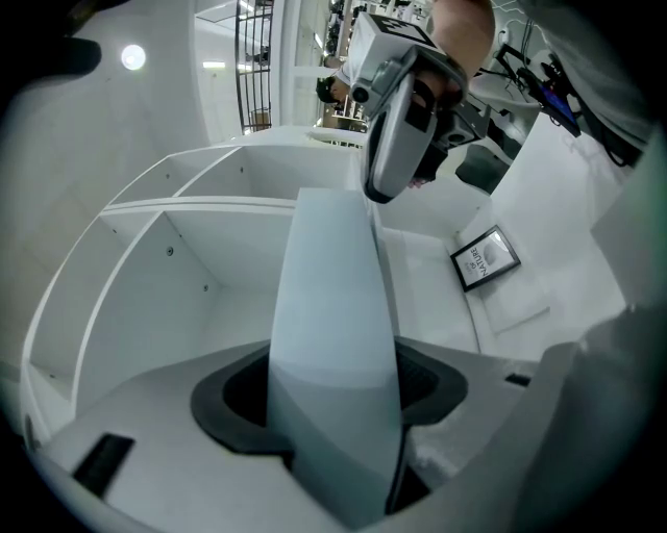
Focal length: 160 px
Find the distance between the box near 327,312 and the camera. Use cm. Somewhere near 9.3 cm.
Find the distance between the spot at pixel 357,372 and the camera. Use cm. Somewhere near 7.3 cm.
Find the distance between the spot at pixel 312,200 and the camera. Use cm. Somewhere near 13.8 cm.
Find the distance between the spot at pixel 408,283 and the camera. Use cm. Somewhere near 44.8 cm.
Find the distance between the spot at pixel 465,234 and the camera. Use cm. Somewhere near 53.2 cm.
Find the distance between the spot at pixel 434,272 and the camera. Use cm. Somewhere near 49.1 cm.
